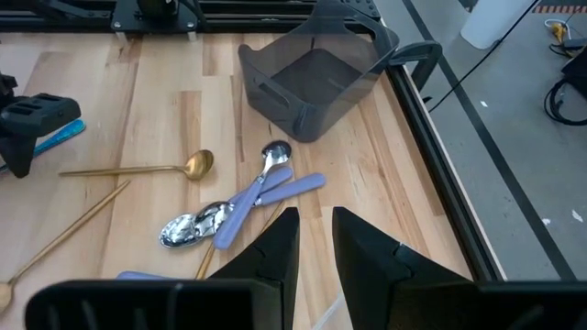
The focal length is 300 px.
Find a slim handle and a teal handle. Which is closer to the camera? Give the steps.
Slim handle: pixel (229, 229), depth ≈ 30.4 cm
Teal handle: pixel (56, 140), depth ≈ 35.6 cm
Compare the depths: 30.4 < 35.6
Closer to the camera: slim handle
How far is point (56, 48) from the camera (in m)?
0.439
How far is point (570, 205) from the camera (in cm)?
136.6
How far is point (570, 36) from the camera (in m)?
2.089
